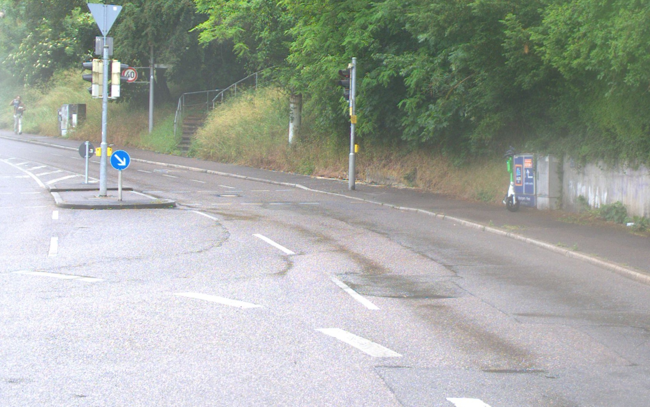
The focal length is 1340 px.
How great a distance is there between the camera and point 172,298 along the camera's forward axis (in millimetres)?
13690

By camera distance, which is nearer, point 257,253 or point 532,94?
point 257,253

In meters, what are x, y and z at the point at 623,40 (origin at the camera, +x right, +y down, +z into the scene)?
(4.50, -2.43, 20.12)

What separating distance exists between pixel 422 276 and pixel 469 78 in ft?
49.7

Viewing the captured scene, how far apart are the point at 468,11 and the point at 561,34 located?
302 cm

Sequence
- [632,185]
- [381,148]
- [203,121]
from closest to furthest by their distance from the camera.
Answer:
[632,185] → [381,148] → [203,121]

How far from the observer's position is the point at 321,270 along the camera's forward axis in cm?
1670

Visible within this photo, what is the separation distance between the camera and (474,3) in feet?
81.8

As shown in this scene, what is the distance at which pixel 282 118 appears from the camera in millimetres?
44251

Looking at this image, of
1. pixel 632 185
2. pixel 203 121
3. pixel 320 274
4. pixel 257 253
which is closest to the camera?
pixel 320 274

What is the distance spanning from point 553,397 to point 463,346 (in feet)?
6.47

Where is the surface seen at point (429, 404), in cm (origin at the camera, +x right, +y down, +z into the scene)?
(65, 124, 836)

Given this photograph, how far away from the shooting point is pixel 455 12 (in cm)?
2646

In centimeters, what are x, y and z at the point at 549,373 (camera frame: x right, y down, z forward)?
(163, 123, 974)

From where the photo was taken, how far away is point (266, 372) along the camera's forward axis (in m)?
9.49

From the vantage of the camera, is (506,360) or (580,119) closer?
(506,360)

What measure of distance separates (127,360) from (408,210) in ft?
62.2

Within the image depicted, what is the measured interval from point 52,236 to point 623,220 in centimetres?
1000

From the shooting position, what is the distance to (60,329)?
1154 centimetres

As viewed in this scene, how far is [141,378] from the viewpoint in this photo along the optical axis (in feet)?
30.6

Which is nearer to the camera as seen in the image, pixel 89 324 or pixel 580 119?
pixel 89 324

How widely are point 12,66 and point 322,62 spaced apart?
41.6 meters

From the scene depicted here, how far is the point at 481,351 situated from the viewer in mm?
10669
